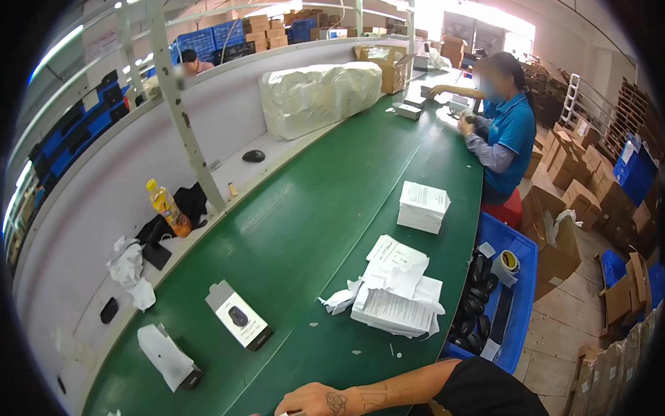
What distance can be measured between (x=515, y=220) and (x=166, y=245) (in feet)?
5.486

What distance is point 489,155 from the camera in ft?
2.396

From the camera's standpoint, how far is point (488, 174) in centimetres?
87.8

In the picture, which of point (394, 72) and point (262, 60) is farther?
point (394, 72)

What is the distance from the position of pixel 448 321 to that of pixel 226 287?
1.649ft

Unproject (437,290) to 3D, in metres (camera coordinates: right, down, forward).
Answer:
(0.199, 0.157, 0.362)

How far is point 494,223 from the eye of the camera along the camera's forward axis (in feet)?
2.759

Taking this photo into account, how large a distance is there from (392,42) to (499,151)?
5.046ft

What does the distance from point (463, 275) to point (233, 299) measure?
54.8 cm

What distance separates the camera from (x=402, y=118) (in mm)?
1105

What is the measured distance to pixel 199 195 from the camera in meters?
0.682

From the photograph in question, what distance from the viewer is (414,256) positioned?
49.7 centimetres

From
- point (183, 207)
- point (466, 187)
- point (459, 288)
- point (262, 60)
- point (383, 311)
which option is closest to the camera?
point (383, 311)

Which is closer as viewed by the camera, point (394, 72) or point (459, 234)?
point (459, 234)

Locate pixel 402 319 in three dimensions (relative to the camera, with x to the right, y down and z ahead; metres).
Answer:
(0.125, 0.199, 0.342)

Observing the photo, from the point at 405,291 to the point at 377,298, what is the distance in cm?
5.5

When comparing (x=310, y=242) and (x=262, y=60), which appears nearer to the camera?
(x=310, y=242)

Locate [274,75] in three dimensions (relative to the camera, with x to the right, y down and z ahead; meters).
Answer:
(-0.242, -0.547, 0.766)

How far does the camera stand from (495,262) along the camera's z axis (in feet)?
2.537

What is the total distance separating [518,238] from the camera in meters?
0.777

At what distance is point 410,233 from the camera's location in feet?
1.842

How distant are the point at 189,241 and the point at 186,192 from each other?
0.714 feet

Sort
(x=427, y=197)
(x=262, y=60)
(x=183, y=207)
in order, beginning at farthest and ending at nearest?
(x=262, y=60)
(x=183, y=207)
(x=427, y=197)
